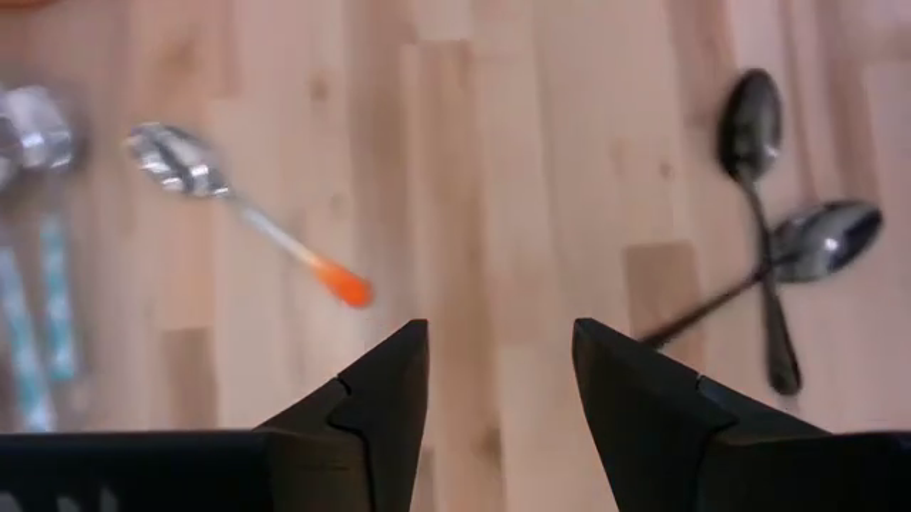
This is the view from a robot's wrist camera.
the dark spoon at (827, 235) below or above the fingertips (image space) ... above
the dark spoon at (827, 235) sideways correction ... right: 21 cm
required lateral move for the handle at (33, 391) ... left
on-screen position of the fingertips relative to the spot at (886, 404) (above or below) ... above
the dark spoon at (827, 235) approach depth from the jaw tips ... 17 cm
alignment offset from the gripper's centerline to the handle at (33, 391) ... left: 27 cm and down: 11 cm
